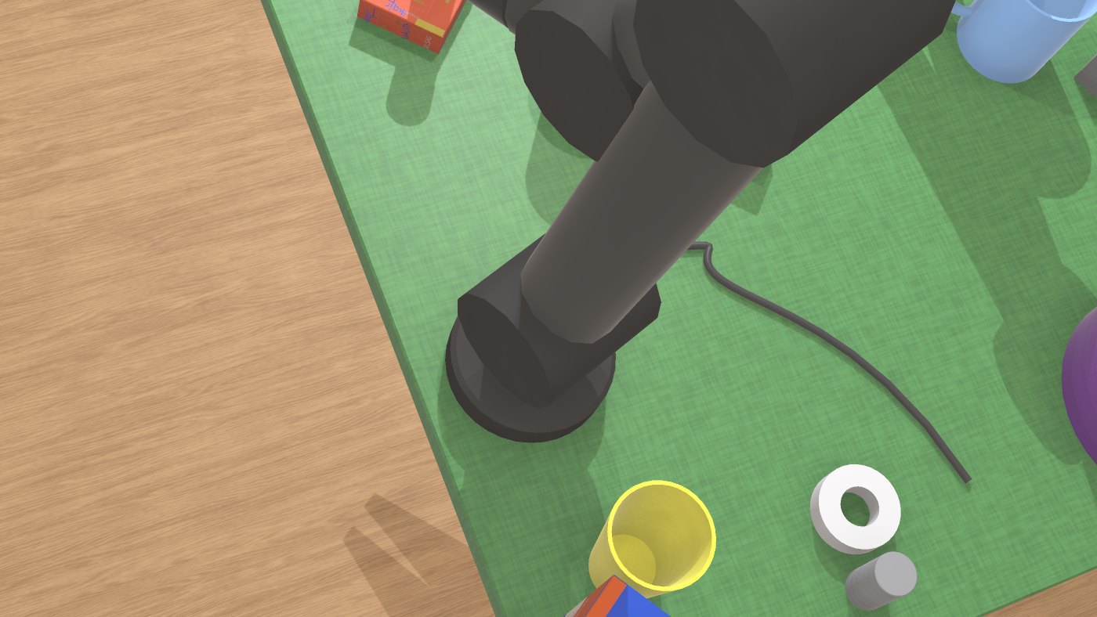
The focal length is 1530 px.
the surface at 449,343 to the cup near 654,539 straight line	0.21 m
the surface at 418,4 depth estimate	1.26 m
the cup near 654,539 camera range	1.15 m
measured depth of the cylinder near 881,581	1.13 m
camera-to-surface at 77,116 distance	2.17 m
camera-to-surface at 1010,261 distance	1.32 m
